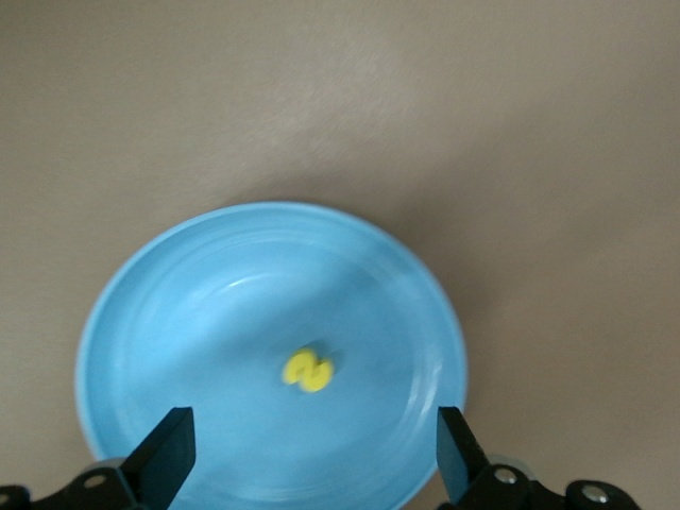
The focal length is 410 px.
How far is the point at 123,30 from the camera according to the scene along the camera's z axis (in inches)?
7.62

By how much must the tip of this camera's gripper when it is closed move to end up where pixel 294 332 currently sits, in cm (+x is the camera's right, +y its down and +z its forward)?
(-1.6, -2.3, 5.9)

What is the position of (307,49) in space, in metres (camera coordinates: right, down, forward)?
(-0.018, -0.104, 0.202)

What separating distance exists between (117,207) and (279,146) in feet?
0.290

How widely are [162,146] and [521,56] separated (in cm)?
18.9

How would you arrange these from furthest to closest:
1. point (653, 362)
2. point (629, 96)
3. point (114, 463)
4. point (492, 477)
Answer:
point (653, 362) > point (629, 96) > point (114, 463) > point (492, 477)

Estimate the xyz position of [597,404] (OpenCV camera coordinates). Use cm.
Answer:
(15.9, 9.0, 25.4)

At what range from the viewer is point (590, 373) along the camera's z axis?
250mm

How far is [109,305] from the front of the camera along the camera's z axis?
19.5 cm

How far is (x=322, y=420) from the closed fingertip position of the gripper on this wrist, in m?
0.075

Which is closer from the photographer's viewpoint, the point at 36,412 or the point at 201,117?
the point at 201,117

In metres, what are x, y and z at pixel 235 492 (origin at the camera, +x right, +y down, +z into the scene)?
(-0.062, 0.133, 0.233)

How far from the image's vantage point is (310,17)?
20.0 cm

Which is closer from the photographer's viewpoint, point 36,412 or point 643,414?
point 36,412

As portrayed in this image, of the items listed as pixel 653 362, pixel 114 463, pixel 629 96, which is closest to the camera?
pixel 114 463

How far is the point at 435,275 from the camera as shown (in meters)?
0.230

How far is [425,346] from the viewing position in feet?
0.735

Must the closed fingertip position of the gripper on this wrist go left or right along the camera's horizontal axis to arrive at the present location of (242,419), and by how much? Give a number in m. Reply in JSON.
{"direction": "left", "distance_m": 0.046}

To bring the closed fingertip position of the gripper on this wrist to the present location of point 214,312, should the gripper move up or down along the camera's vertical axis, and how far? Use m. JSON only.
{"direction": "up", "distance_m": 0.034}

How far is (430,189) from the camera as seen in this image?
0.221 metres

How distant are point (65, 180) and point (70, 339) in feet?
0.276

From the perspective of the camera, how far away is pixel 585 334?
245mm

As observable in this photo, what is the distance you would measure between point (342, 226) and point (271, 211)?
0.035 meters

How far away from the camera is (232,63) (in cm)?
20.0

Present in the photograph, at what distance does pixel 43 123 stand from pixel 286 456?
0.704ft

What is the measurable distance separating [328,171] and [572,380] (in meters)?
0.193

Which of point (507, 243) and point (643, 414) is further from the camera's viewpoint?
point (643, 414)
